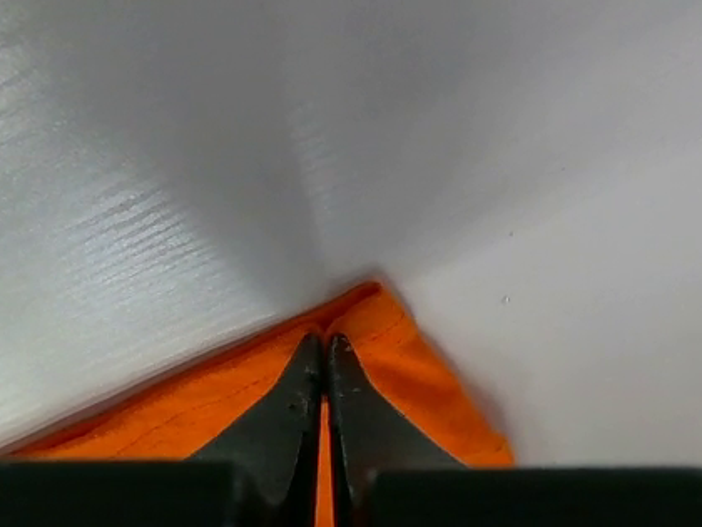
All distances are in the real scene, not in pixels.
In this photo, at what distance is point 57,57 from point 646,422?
11.71 inches

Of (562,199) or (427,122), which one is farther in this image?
(562,199)

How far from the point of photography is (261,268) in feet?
0.432

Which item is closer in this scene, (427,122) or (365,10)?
(365,10)

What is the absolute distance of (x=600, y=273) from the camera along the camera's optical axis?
17.6 cm

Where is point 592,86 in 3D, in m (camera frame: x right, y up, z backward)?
(0.044, 0.032, -0.120)

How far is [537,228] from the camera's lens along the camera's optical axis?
0.150m

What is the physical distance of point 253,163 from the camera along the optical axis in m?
0.109

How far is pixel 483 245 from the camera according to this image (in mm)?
149

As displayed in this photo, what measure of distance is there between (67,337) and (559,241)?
0.112 meters

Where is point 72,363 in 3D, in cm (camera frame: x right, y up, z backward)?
(-6.0, -2.1, -13.7)

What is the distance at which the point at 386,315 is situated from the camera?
156 millimetres

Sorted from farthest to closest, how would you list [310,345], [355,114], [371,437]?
1. [310,345]
2. [355,114]
3. [371,437]

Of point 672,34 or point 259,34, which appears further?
point 672,34

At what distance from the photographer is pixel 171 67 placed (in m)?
0.091

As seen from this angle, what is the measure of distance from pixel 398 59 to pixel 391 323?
0.241 ft

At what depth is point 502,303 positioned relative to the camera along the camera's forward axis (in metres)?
0.173

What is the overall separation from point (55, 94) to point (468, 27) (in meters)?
0.062

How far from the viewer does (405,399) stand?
187 millimetres

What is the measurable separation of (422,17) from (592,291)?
0.113m

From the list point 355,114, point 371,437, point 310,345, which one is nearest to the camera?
point 371,437

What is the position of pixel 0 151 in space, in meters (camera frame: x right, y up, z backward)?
(-0.051, 0.016, -0.093)
